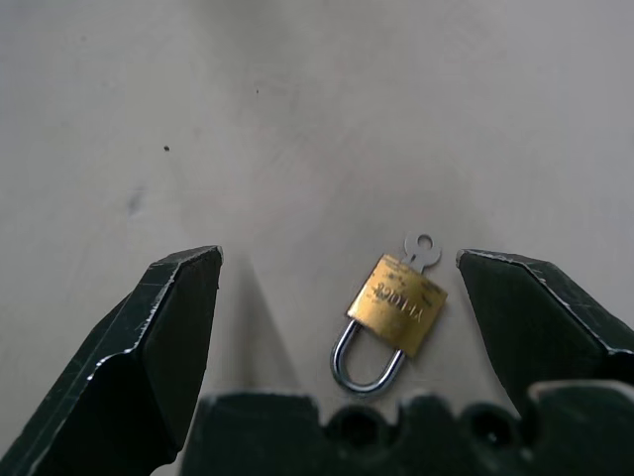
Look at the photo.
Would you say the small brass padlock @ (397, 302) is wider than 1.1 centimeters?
yep
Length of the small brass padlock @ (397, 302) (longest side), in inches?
I'd put the small brass padlock @ (397, 302) at 2.0 inches.
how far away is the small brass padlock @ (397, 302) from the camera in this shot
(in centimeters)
It's 11.5 centimeters away.
